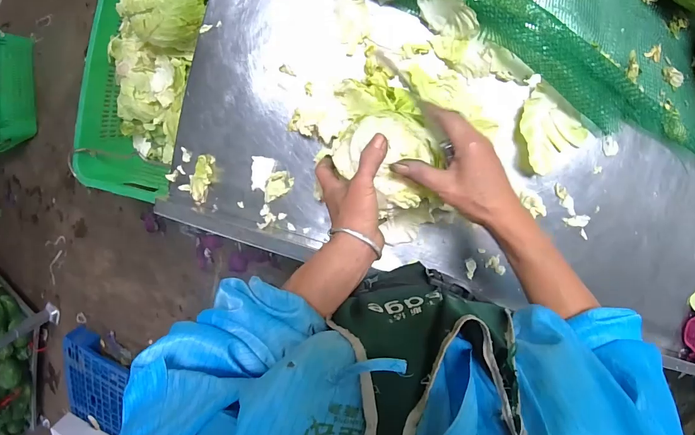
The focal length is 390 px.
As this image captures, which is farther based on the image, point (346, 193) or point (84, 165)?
point (84, 165)

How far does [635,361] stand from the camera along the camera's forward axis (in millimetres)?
250

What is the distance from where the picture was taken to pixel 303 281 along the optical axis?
366mm

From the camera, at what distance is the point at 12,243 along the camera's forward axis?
1455mm

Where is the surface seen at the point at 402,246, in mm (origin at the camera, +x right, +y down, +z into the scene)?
(76, 39, 528)

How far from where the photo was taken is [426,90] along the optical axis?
0.459 metres

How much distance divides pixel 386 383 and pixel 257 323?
0.428ft

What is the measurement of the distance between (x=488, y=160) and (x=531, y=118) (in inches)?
6.51

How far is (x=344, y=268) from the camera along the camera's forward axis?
37.5cm

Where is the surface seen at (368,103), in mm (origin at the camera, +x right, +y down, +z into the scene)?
(26, -138, 455)

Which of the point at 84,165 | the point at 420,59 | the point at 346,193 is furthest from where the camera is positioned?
the point at 84,165

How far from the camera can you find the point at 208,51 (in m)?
0.495

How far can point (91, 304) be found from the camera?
1.400 meters

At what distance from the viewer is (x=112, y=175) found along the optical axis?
80.5 centimetres

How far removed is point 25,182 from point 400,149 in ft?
6.041

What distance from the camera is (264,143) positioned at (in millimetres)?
525

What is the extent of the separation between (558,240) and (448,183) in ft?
0.825

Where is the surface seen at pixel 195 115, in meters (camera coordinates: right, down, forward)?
(-0.218, -0.150, 0.521)

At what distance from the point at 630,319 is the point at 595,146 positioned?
0.269 metres

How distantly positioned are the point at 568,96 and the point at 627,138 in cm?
13.4

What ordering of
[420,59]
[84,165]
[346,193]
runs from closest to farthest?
[346,193] < [420,59] < [84,165]

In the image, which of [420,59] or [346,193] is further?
[420,59]
